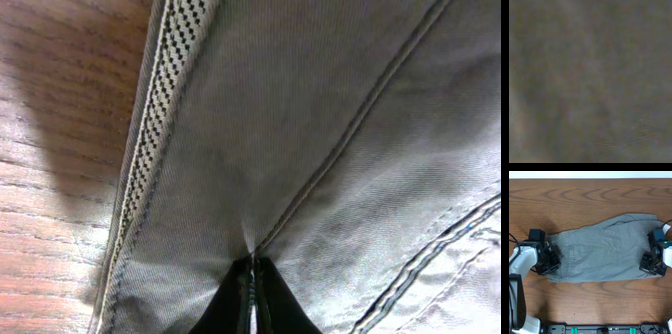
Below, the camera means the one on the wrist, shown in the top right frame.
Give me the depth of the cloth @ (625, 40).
Approx. 74 mm

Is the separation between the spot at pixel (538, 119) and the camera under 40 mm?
No

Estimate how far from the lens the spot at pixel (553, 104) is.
Approx. 81 mm

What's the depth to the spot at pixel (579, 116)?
Approx. 82 mm

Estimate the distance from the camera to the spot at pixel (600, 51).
Approx. 75 mm

